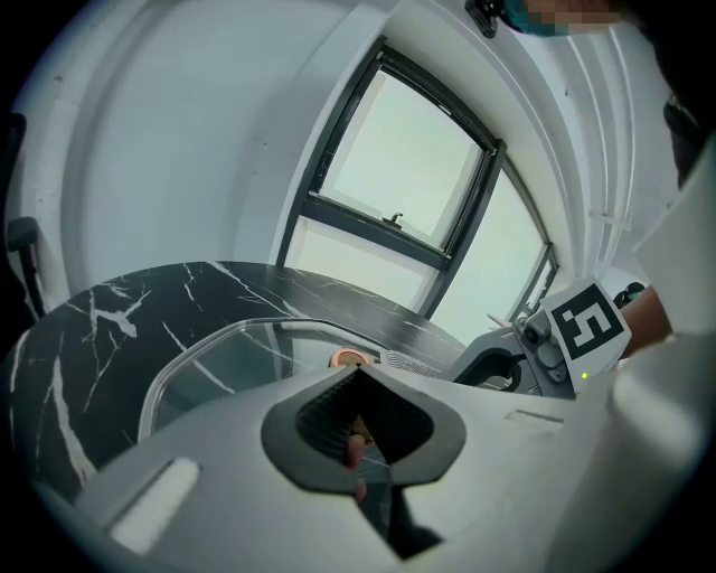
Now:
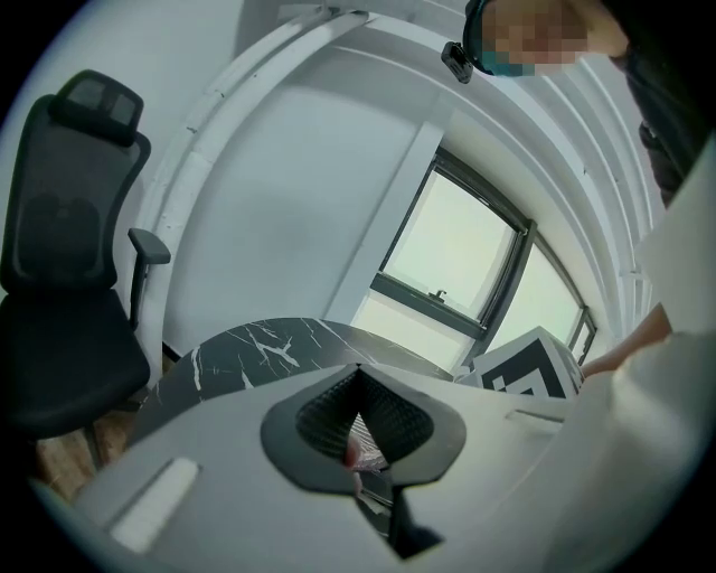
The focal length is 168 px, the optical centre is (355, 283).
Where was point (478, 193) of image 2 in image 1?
[438, 100]
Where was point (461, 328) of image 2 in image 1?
[423, 258]
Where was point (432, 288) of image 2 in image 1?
[385, 212]
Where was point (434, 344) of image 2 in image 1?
[394, 278]
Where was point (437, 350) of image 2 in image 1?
[396, 285]
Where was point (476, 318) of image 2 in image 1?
[439, 246]
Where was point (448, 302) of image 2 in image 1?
[405, 229]
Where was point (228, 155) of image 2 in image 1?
out of view
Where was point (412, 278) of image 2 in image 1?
[359, 200]
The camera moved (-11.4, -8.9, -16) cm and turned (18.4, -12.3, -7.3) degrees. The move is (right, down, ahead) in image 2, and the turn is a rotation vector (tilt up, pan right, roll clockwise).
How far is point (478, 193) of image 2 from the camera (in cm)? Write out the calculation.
In image 1: (438, 100)
Lens distortion: too large to triangulate
Estimated depth ≈ 81.8 cm
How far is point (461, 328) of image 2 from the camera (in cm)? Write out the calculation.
In image 1: (423, 258)
Lens distortion: too large to triangulate
Estimated depth ≈ 94.5 cm
